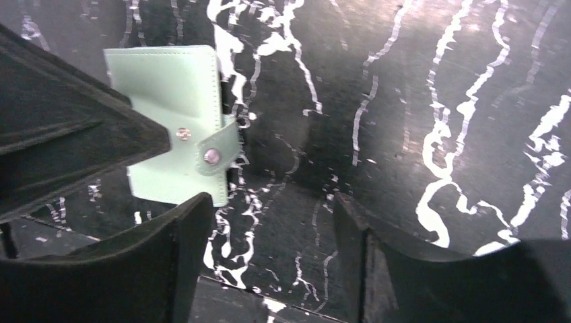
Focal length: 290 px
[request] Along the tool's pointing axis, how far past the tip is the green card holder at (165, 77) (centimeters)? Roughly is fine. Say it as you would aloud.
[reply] Seven centimetres.
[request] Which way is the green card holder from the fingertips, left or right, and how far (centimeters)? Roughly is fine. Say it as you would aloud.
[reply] Left seven centimetres.
